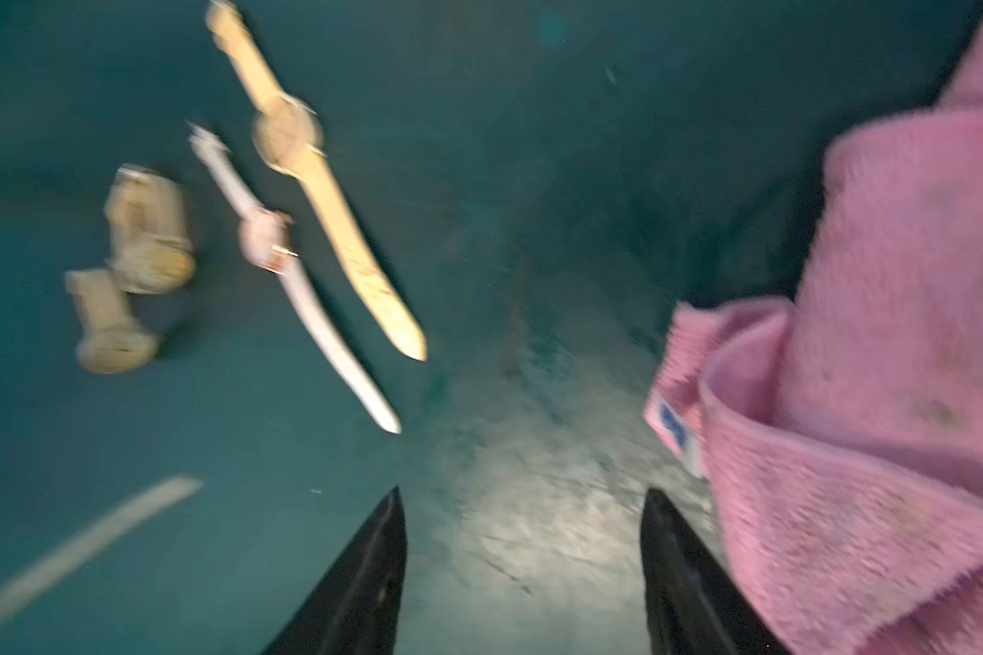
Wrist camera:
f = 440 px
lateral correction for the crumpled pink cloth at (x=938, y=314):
right by 11.3 cm
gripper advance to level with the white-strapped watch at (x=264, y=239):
16.3 cm
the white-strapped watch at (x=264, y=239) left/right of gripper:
left
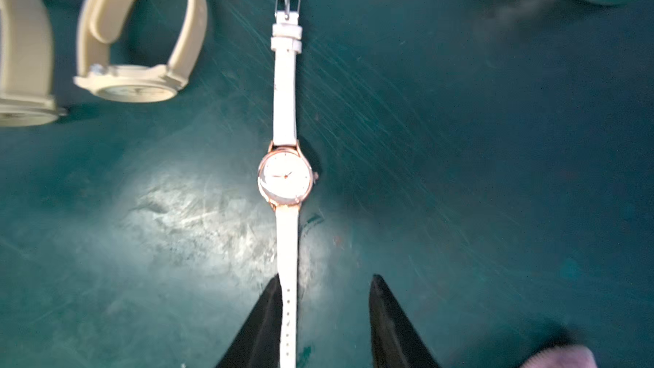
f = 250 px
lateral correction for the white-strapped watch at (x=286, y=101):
left by 1.9 cm
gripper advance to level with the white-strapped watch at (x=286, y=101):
6.3 cm
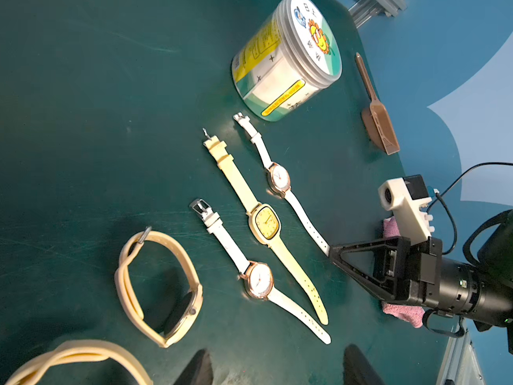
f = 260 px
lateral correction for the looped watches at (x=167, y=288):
left by 7.9 cm
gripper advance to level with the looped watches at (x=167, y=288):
8.0 cm
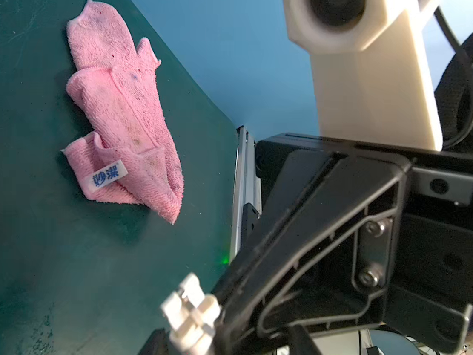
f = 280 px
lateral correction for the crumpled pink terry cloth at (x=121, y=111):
left by 10.5 cm
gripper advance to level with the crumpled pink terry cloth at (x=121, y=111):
21.1 cm
